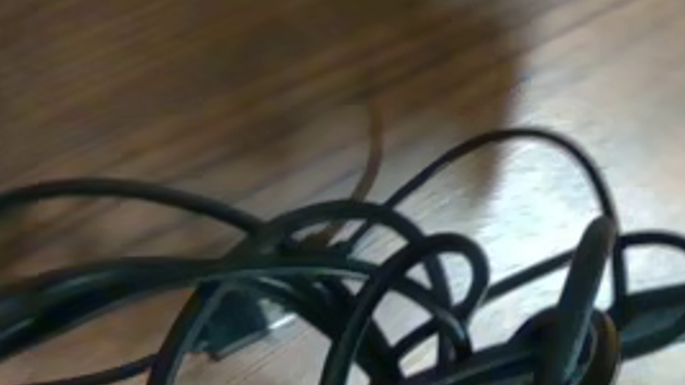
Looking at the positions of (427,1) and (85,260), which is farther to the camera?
(427,1)

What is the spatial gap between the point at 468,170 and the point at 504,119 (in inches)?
0.89

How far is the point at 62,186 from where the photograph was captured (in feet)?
0.686

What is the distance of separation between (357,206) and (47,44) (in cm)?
8.2

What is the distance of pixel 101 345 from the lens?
221 mm

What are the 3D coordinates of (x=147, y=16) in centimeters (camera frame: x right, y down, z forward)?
(-4.4, -4.1, 21.5)

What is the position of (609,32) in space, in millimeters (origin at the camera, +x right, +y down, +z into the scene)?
(100, -61, 303)

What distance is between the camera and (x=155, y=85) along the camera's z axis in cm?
21.8

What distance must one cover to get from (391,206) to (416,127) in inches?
1.03

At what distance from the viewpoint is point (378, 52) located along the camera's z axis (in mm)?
251

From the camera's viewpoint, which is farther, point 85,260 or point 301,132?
point 301,132

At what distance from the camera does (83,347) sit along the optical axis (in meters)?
0.218

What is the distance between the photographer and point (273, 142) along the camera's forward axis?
0.778 ft

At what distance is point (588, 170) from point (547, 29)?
0.189 feet

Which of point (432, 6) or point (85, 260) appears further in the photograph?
point (432, 6)

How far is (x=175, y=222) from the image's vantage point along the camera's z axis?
0.226m

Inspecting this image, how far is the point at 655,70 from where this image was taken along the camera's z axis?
322 millimetres

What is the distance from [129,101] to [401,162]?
8.2cm

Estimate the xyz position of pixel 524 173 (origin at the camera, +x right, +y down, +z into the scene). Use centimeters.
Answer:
(6.5, -0.7, 29.1)

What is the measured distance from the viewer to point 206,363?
23.7 cm

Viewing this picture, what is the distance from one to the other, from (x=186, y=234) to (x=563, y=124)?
14.2 centimetres
